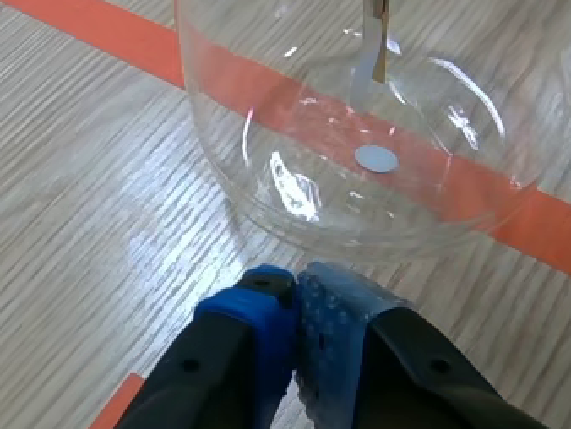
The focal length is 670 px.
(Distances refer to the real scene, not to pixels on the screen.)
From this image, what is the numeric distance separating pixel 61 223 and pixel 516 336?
5.00 inches

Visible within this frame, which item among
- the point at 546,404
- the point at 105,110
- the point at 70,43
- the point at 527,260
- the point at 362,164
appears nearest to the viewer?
the point at 546,404

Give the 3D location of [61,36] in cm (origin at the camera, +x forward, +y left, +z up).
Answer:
(23.8, 8.0, 6.4)

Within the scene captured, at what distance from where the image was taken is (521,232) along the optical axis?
17.6 cm

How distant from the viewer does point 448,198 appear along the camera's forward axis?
0.602 feet

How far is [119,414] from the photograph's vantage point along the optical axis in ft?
0.514

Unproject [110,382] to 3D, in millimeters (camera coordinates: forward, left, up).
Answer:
(162, 44, -42)

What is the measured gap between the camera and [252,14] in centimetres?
23.4

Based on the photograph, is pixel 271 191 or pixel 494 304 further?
pixel 271 191

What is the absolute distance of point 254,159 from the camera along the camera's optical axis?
197mm

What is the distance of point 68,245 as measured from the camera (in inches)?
7.34

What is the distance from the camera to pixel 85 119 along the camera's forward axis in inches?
8.43

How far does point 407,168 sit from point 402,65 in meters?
0.040

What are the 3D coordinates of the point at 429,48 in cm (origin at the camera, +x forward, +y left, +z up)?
(21.6, -4.5, 5.2)

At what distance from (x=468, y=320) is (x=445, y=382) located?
7.9 cm

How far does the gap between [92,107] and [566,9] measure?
155 mm

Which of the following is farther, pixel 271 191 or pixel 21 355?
pixel 271 191

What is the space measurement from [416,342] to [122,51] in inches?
6.75

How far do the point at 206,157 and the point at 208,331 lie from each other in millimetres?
107

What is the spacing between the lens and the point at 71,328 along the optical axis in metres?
0.171

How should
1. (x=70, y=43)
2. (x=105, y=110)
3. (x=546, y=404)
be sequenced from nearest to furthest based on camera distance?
(x=546, y=404)
(x=105, y=110)
(x=70, y=43)

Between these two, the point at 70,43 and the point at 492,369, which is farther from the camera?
the point at 70,43

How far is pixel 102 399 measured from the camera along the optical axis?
0.523 ft
